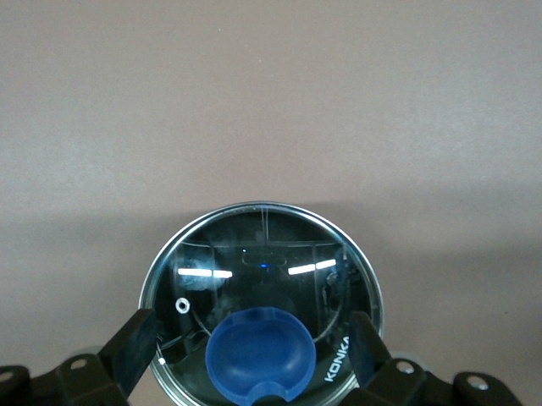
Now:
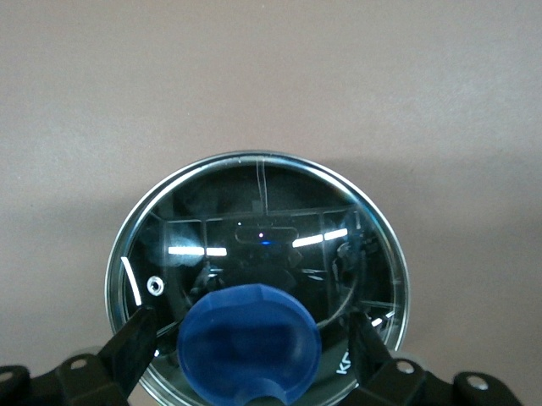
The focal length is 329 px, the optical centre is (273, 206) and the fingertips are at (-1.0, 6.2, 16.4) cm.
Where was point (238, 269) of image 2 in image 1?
[248, 293]
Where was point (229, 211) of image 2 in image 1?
[236, 239]
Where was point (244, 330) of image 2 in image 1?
[255, 343]
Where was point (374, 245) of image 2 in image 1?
[357, 275]
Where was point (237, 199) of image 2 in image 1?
[243, 230]
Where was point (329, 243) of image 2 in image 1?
[320, 271]
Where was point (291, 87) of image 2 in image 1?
[291, 141]
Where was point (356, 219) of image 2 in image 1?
[343, 252]
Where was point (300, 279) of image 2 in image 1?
[296, 302]
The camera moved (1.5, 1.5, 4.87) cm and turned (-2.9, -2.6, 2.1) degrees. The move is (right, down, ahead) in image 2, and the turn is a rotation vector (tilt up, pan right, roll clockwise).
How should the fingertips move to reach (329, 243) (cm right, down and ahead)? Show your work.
Match in image 1: (320, 271)
Lens distortion: small
Corrected for the turn = (320, 271) rotated by (2.9, 2.6, -2.1) degrees = (337, 252)
Disparity in y = 252 - 243 = 9 px, too small to triangulate
Depth ~ 17.6 cm
Right of the camera = (x - centre x) * depth / focal length = (329 - 273) * 17.6 / 329 = 3.0 cm
Down from the camera = (y - centre y) * depth / focal length = (243 - 206) * 17.6 / 329 = 2.0 cm
Offset = (right, down, depth) - fingertips = (3.0, 2.0, 17.6) - (-1.0, 6.2, 16.4) = (4.0, -4.2, 1.2) cm
Between the fingers? no
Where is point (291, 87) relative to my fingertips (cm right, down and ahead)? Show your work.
Match in image 1: (291, 141)
Lens distortion: small
Corrected for the turn = (291, 141) rotated by (2.9, 2.6, -2.1) degrees = (304, 122)
Disparity in y = 122 - 87 = 35 px
Pixels from centre = 122 - 206 = -84 px
Depth = (focal length * move down - pixels from centre * move ahead) / disparity = (329 * 1.5 - (-84) * 4.87) / 35 = (493.5 - (-409.08)) / 35 = 902.58 / 35 = 25.8 cm
Right of the camera = (x - centre x) * depth / focal length = (291 - 273) * 25.8 / 329 = 1.4 cm
Down from the camera = (y - centre y) * depth / focal length = (87 - 206) * 25.8 / 329 = -9.3 cm
Offset = (right, down, depth) - fingertips = (1.4, -9.3, 25.8) - (-1.0, 6.2, 16.4) = (2.4, -15.5, 9.4) cm
Between the fingers? no
